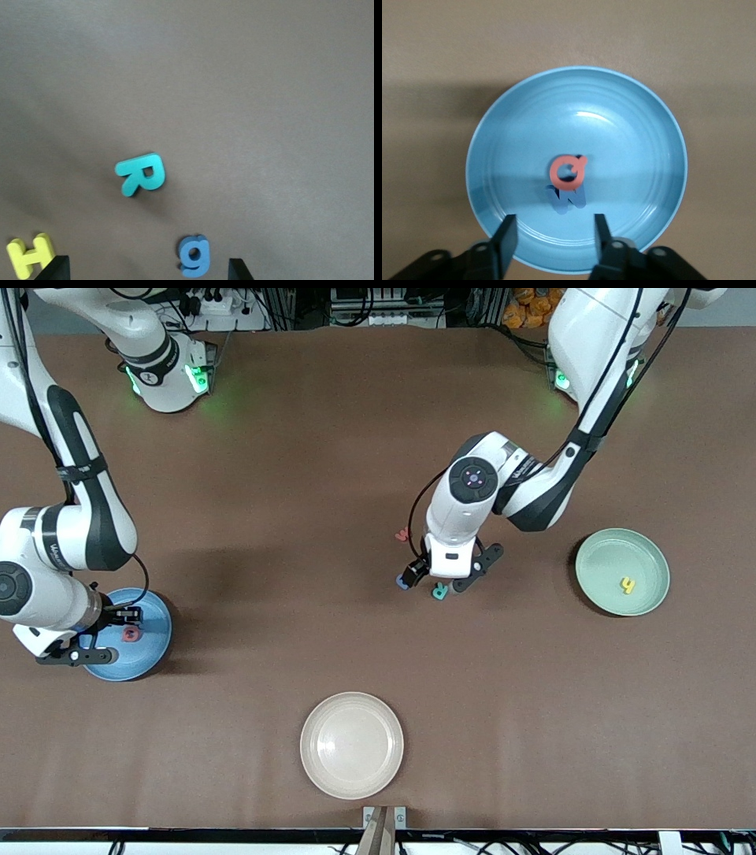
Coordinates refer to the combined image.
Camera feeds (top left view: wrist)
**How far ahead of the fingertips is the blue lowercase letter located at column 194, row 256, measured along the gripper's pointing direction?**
5.5 cm

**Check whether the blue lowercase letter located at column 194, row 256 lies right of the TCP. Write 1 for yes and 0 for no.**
1

